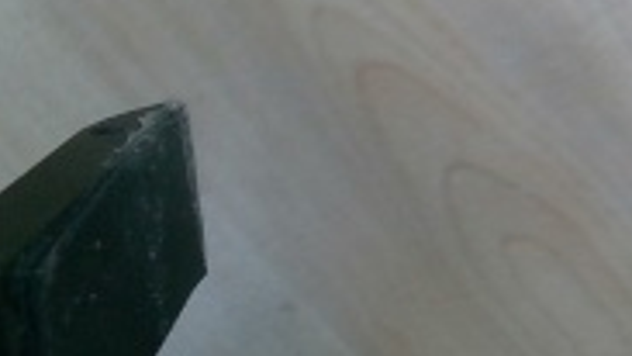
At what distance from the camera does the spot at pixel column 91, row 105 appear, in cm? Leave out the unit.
17.4
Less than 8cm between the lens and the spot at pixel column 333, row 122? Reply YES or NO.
NO.
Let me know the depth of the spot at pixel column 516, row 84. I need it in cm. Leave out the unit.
15.8
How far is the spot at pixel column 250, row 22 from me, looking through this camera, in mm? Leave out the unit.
163
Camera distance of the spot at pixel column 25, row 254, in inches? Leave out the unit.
2.7
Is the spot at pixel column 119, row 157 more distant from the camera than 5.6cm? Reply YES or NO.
YES.
